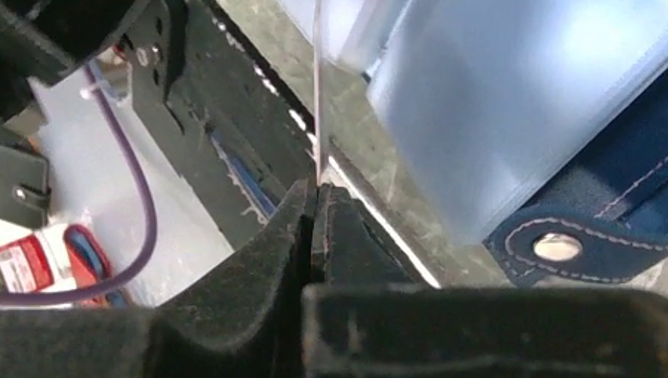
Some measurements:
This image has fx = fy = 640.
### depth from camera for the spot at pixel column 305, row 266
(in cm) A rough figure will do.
10 centimetres

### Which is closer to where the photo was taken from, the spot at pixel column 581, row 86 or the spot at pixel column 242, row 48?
the spot at pixel column 581, row 86

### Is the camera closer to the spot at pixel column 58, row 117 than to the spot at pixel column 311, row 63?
no

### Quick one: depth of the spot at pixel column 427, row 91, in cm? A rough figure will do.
18 centimetres

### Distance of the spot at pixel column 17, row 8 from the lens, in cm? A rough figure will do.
14 centimetres

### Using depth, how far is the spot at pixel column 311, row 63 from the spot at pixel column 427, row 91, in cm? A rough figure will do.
7 centimetres

